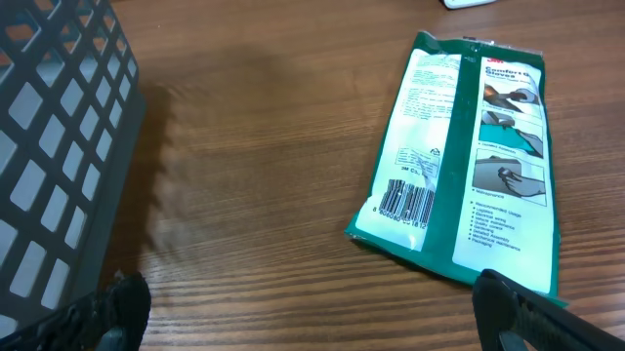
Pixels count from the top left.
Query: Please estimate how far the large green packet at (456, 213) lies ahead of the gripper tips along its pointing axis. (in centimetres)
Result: Roughly 12.2 centimetres.
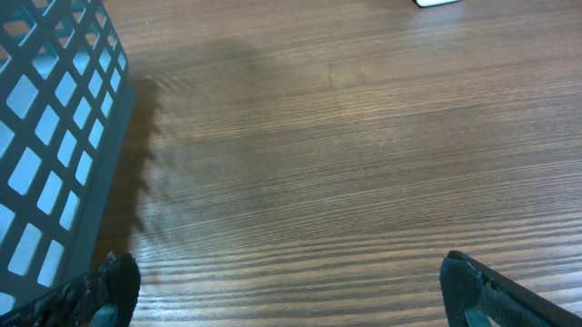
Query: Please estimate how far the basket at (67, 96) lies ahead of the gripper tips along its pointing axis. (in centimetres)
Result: Roughly 13.9 centimetres.
